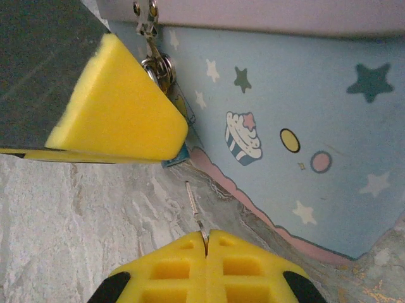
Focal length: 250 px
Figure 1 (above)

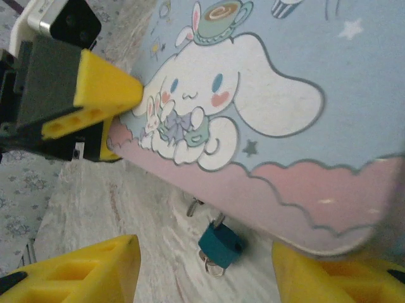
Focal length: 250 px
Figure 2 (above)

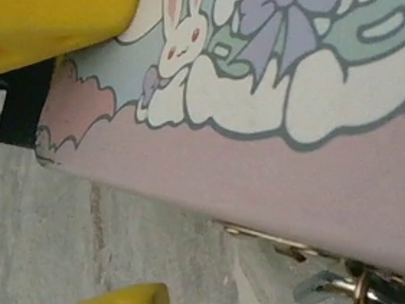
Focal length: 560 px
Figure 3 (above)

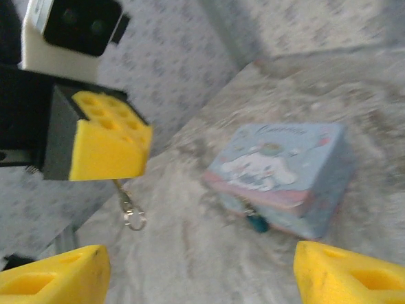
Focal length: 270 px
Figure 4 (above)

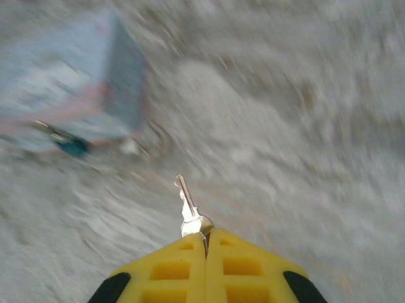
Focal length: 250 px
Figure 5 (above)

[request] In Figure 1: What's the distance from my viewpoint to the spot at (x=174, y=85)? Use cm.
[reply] 10.5
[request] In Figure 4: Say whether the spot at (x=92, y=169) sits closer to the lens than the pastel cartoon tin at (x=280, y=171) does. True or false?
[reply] True.
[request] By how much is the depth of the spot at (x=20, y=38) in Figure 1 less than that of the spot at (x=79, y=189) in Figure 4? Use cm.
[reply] 68.2
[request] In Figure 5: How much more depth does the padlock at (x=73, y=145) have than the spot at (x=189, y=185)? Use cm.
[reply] 4.6
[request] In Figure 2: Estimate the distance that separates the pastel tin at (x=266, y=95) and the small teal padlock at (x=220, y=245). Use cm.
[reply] 9.7
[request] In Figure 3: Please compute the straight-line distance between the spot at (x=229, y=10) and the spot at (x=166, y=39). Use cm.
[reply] 1.9
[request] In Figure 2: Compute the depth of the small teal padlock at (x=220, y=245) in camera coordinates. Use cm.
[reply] 14.1
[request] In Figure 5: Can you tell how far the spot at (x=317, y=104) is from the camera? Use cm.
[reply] 23.4
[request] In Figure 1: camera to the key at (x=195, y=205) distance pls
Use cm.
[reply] 18.0
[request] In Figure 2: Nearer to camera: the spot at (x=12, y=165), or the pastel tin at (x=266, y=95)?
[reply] pastel tin at (x=266, y=95)
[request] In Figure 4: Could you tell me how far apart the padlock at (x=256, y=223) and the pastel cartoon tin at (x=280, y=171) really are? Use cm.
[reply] 8.4
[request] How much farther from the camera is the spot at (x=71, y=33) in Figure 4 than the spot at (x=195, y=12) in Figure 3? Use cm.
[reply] 7.7
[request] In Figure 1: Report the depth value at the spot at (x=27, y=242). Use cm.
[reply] 23.8
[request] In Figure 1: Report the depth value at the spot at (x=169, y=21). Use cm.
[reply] 8.3
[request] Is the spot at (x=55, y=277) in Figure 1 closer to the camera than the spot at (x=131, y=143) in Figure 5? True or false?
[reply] True.
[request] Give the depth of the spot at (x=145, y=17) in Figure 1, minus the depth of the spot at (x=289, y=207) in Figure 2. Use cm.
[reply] 2.7
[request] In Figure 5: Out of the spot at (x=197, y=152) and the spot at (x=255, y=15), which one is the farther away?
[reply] spot at (x=255, y=15)
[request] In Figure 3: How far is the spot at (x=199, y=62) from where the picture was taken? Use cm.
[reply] 7.8
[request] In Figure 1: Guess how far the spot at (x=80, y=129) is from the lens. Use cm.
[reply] 6.4
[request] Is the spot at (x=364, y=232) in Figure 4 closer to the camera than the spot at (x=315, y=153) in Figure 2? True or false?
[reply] False.
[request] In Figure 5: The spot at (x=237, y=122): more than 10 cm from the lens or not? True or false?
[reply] True.
